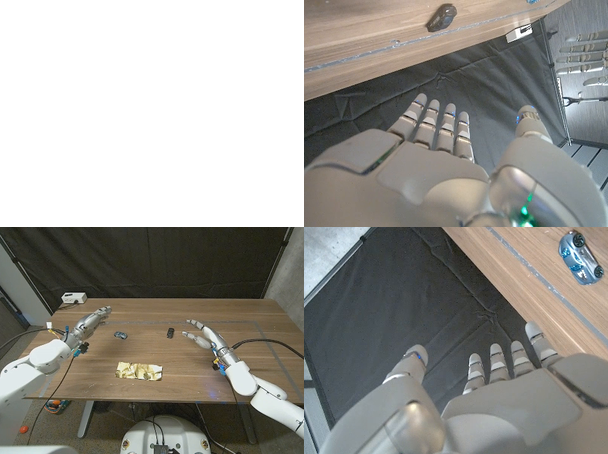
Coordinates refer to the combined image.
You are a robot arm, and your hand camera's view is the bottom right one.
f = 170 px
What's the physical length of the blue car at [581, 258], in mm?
71 millimeters.

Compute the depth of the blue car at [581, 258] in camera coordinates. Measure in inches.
8.6 inches.

